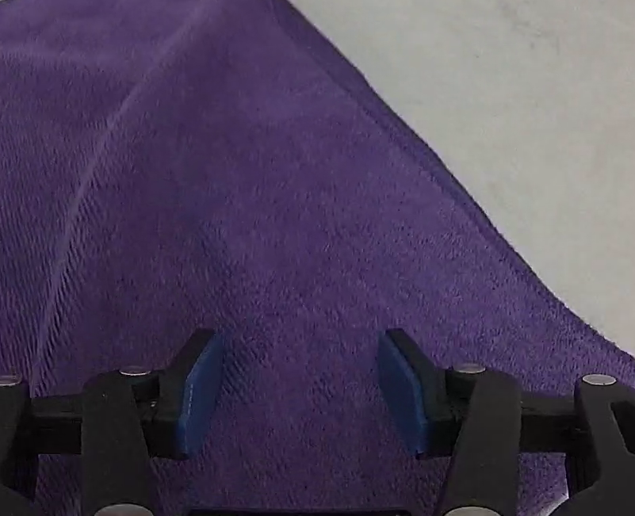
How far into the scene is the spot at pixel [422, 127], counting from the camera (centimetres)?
23.2 cm.
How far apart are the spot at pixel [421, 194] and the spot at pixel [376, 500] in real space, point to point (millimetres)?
92 mm.
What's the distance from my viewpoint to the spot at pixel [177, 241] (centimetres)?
16.1 cm.
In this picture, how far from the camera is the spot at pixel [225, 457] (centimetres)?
13.9 cm.
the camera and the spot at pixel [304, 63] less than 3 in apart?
No.
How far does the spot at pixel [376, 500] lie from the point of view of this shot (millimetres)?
135 mm.
